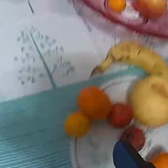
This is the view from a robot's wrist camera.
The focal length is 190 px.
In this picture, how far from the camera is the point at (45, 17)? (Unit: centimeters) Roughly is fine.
33
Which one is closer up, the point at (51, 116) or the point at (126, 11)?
point at (51, 116)
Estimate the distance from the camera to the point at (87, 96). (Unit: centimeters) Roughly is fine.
23
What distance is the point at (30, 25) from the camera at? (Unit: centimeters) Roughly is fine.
32
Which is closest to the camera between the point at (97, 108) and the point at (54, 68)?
point at (97, 108)
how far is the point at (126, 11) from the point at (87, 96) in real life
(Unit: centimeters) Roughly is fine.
24
